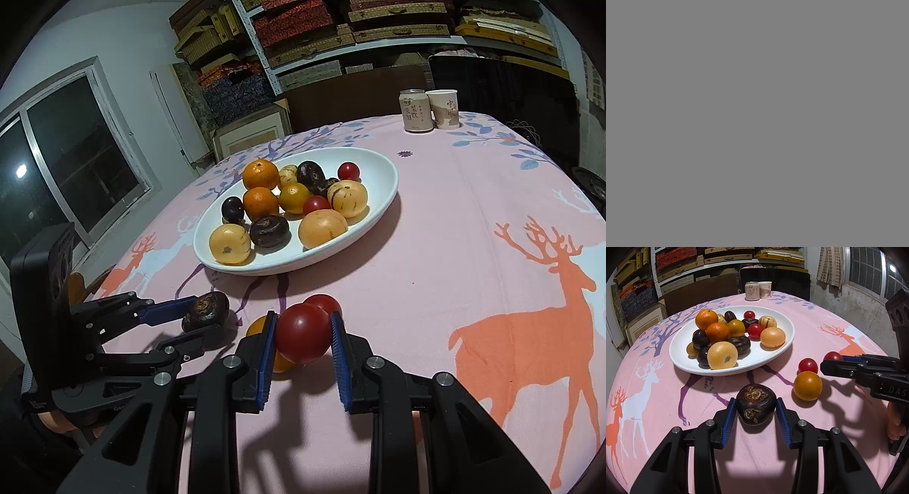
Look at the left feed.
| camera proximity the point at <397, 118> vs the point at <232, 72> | point at <397, 118> |
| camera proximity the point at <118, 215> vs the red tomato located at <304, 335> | red tomato located at <304, 335> |
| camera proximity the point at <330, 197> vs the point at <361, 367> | point at <361, 367> |
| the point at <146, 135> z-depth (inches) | 42 |
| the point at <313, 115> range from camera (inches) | 47 |
